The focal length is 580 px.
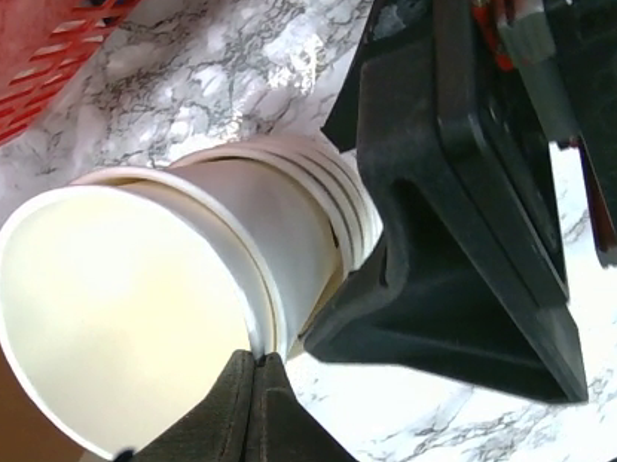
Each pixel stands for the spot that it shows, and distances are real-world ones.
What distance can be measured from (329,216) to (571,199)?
0.22 m

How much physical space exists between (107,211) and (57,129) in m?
0.24

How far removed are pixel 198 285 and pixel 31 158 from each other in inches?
9.57

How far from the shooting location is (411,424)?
422 millimetres

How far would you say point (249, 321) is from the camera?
13.9cm

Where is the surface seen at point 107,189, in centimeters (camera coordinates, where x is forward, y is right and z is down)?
(14.3, -4.9, -1.0)

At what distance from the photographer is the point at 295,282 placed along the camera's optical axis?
0.17 metres

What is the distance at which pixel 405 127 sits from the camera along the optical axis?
0.08 m

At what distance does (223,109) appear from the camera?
367 millimetres

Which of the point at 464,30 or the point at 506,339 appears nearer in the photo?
the point at 464,30

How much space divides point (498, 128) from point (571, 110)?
0.04 metres

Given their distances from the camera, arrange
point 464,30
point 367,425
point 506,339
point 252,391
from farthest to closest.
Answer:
point 367,425
point 506,339
point 252,391
point 464,30

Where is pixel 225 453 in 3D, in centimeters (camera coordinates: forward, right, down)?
(7.8, -1.2, 3.1)

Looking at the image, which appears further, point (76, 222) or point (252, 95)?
point (252, 95)

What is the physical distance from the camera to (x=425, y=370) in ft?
0.54

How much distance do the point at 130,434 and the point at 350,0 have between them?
27.1 centimetres

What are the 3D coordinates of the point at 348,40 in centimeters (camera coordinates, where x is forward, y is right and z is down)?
(35.2, 2.3, -11.0)

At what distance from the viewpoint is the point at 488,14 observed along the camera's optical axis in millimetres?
91

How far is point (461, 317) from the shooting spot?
14.2 centimetres

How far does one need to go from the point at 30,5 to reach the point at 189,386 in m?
0.14

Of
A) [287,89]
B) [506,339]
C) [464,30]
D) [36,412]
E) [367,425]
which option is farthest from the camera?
[367,425]

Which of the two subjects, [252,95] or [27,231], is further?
[252,95]

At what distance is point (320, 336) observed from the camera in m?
0.17
